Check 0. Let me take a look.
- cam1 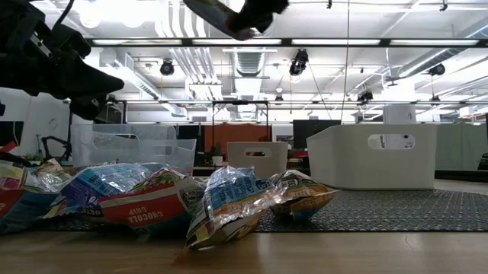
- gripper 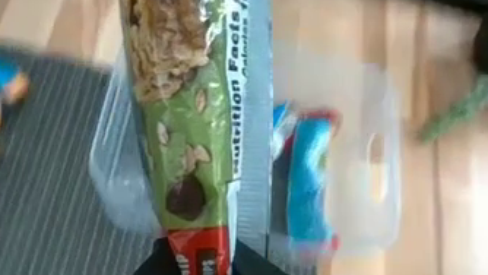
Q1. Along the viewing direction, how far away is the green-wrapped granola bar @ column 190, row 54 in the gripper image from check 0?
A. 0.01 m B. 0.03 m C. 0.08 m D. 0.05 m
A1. C

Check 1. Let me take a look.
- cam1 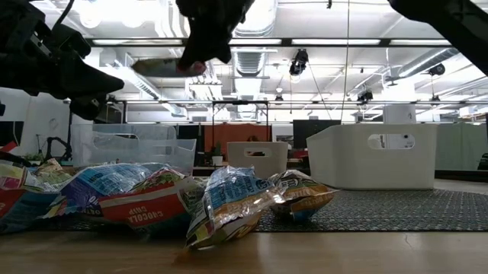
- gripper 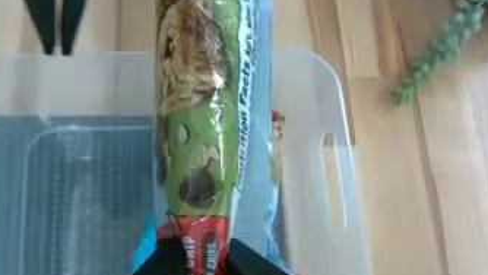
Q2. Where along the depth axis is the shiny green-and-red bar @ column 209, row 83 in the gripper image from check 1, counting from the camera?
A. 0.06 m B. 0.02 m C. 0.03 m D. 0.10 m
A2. D

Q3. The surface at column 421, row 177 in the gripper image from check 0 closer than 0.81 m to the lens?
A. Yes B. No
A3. A

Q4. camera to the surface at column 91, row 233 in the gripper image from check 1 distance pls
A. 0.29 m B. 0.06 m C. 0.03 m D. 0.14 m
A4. A

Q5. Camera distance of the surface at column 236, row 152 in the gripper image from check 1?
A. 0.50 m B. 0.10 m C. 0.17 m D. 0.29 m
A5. B

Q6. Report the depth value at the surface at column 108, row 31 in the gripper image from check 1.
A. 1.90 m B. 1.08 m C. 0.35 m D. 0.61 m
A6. C

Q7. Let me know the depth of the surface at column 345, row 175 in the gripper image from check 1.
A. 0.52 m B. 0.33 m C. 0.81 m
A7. B

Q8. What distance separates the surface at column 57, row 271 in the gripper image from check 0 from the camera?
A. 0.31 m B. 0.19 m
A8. A

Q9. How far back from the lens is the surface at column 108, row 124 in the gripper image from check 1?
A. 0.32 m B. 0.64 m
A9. A

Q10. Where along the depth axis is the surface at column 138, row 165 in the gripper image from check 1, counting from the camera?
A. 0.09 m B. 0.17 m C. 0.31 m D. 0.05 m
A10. C

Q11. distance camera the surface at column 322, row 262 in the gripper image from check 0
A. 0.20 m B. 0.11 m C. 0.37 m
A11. C

